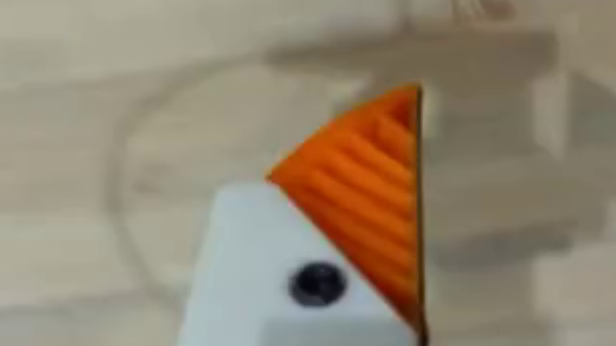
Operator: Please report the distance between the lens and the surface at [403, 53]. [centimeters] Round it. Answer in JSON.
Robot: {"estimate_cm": 48}
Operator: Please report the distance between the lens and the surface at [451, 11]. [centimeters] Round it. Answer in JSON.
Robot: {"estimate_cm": 48}
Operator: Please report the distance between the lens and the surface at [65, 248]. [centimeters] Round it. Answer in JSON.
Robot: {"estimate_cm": 49}
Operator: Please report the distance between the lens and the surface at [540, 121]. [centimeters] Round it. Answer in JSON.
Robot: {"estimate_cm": 47}
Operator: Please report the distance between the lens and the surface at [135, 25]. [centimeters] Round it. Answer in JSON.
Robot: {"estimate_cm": 50}
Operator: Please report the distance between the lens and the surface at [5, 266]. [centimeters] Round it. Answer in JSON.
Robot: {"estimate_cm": 50}
